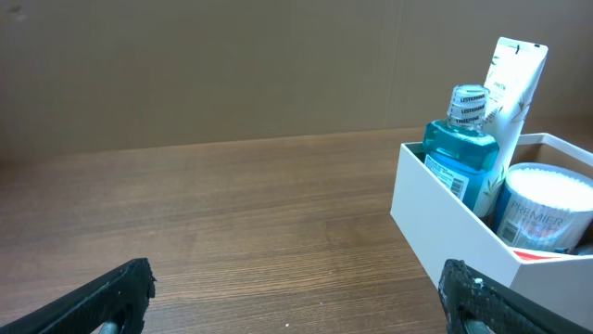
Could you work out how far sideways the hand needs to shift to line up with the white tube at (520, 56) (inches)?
8.0 to the right
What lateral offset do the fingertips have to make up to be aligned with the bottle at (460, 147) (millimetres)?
158 to the right
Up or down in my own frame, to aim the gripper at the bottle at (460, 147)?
down
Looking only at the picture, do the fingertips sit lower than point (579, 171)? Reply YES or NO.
YES
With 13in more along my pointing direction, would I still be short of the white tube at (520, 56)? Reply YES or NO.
NO
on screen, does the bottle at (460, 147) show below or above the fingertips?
above
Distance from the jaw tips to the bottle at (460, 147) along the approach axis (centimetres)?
19.8
